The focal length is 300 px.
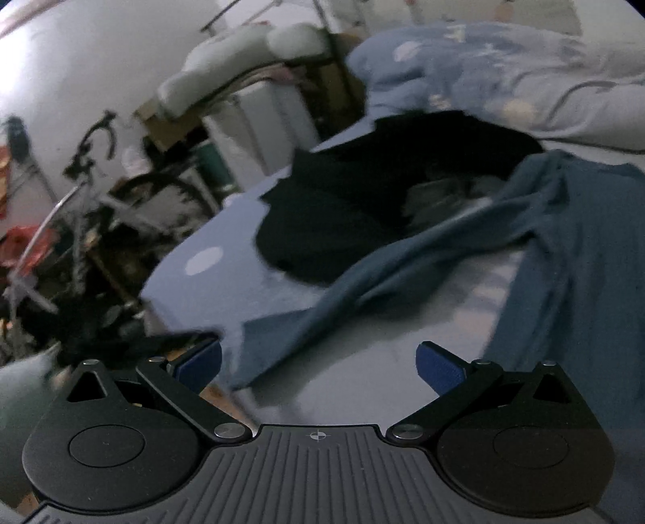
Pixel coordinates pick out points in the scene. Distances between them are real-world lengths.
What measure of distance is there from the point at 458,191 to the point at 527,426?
1.459 ft

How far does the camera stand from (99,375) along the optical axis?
67 millimetres

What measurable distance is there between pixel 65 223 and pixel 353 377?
1.660 metres

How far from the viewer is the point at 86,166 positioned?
0.981 meters

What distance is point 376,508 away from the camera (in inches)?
1.43

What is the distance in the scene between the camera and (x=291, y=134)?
1121 mm

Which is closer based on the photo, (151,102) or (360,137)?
(360,137)

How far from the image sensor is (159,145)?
124.0cm

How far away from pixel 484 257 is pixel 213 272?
460mm

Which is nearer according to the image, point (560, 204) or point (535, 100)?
point (560, 204)

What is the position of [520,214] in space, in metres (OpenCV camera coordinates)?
(0.260, -0.072, 0.333)

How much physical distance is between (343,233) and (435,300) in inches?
5.45

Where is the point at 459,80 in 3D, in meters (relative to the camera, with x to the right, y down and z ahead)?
(0.345, -0.472, 0.595)

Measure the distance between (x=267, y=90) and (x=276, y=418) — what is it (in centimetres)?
110.7

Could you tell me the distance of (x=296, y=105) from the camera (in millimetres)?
1094

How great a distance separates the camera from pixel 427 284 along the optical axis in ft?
1.097

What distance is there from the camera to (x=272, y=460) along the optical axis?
0.157 feet

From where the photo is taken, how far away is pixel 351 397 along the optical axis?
0.904ft

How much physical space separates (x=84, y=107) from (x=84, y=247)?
0.893 metres

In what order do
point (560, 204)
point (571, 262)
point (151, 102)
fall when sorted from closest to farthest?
point (571, 262)
point (560, 204)
point (151, 102)

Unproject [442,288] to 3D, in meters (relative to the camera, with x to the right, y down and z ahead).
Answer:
(0.137, 0.021, 0.326)

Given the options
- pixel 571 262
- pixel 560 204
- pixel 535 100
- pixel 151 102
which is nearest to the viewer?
pixel 571 262
